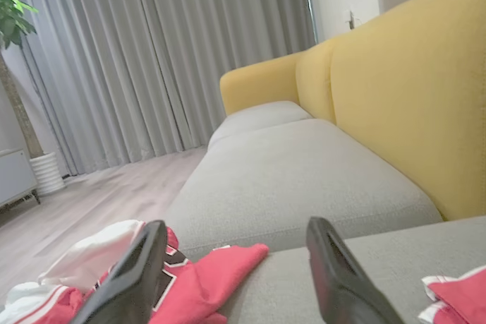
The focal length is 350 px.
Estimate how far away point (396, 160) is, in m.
0.80
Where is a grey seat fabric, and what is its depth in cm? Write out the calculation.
Pixel: (283, 173)
Edges: (170, 207), (392, 167)
Size in pixels = sqrt((392 - 170)^2 + (207 - 167)^2) = 226 px
Real size ≈ 49.6 cm
Depth = focal length * real size / size in pixels = 350 * 49.6 / 226 = 76.8 cm
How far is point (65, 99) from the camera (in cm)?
368.5
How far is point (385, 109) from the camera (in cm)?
84.2
